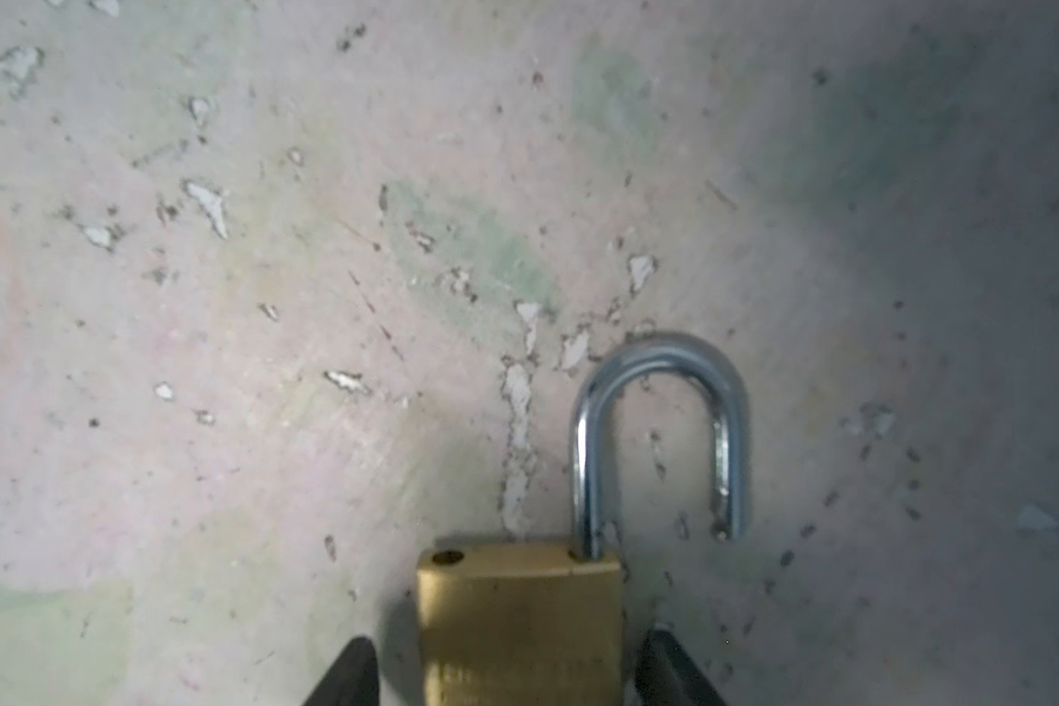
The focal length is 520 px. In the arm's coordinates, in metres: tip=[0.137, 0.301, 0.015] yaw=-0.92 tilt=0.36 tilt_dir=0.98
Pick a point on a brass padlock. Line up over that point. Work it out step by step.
Brass padlock: at (522, 642)
Where the gripper would land: (496, 663)
Error right in the picture ≈ 0.005 m
Error up in the picture ≈ 0.007 m
Picture right, in the arm's axes = (cos(yaw), sin(yaw)) = (cos(-0.92), sin(-0.92)) = (0.606, -0.796)
Picture up, in the arm's axes = (-sin(yaw), cos(yaw)) = (0.796, 0.606)
Move = error right × picture right + error up × picture up = 0.005 × (0.606, -0.796) + 0.007 × (0.796, 0.606) = (0.009, 0.000) m
Goal = tip + move = (0.137, 0.301) + (0.009, 0.000) = (0.146, 0.301) m
Distance to move = √(0.009² + 0.000²) = 0.009 m
Already lined up (within 0.02 m)? 0.009 < 0.02, so yes
